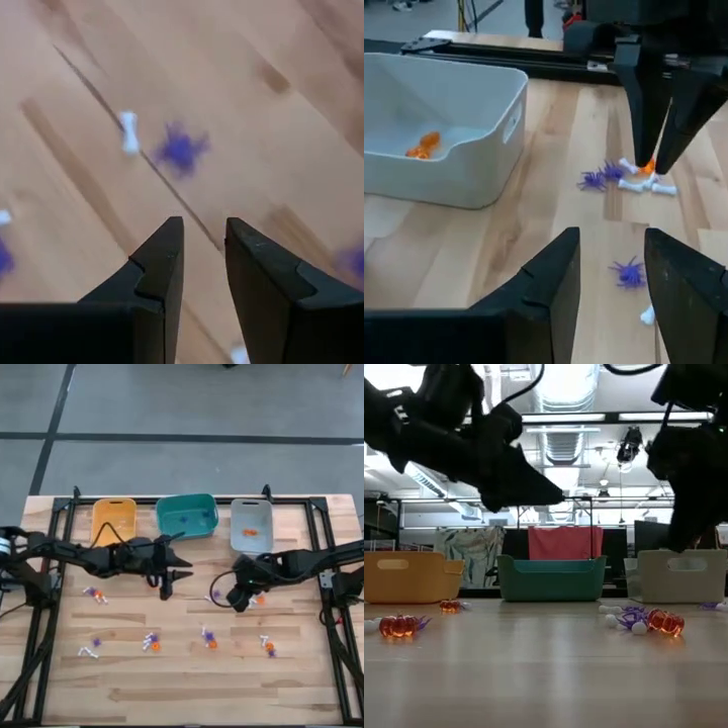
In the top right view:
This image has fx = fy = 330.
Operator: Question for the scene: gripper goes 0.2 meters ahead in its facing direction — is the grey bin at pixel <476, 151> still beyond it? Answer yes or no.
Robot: no
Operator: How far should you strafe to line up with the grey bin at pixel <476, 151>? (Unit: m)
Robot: left by 0.095 meters
